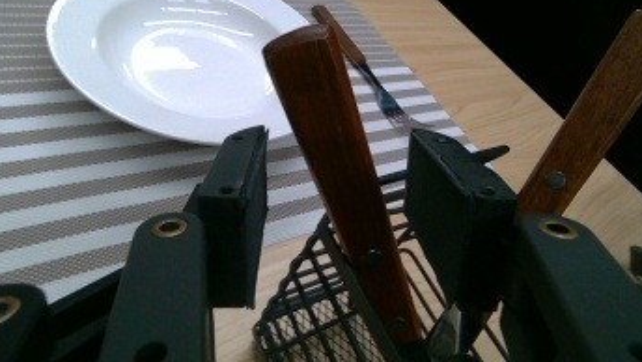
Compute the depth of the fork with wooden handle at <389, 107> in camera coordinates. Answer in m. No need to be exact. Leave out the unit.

0.38

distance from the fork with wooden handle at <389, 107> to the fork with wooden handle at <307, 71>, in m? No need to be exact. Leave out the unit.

0.30

